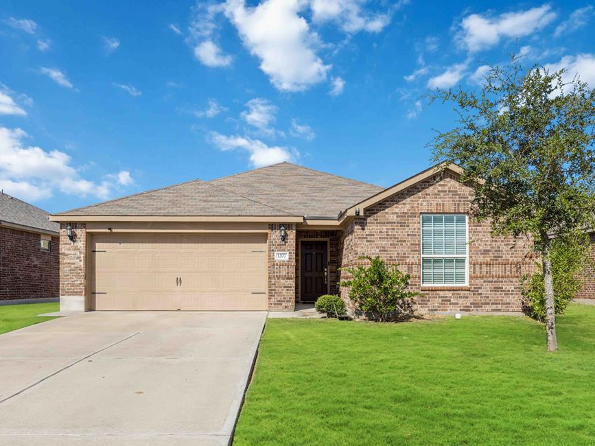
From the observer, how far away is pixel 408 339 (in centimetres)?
906

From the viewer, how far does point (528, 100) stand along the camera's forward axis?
8.16 metres

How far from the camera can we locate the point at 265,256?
46.5 feet

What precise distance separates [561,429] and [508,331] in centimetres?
622

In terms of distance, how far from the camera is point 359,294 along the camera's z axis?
1200 centimetres

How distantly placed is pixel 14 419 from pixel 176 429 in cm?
176

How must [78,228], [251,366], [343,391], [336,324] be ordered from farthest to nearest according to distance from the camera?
[78,228] > [336,324] > [251,366] > [343,391]

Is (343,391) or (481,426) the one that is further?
(343,391)

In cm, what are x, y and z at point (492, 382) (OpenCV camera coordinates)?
(258, 211, 591)

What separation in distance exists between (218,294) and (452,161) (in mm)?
8469

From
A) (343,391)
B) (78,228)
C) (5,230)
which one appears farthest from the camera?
(5,230)

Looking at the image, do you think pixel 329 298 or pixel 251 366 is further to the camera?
pixel 329 298

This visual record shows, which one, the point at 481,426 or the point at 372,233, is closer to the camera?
the point at 481,426

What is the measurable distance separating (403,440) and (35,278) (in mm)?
20865

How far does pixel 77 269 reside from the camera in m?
13.7

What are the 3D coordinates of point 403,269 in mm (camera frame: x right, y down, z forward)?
(3009, 1325, 12654)

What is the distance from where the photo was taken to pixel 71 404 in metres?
4.87

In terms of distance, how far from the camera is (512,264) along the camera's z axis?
12.9 metres

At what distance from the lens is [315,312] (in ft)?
44.0

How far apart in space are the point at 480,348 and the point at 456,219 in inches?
213

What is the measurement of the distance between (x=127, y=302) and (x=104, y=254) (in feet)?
5.67

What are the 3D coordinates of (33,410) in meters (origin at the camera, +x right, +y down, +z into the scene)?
(-2.86, 2.04, 4.67)

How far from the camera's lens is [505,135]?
8363mm
